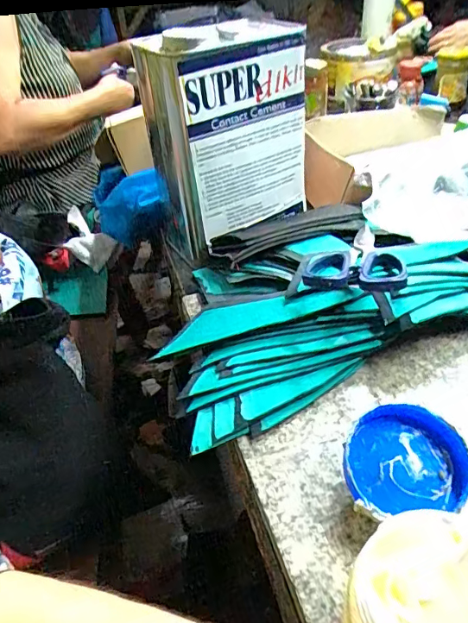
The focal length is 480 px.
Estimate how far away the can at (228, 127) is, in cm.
56.6
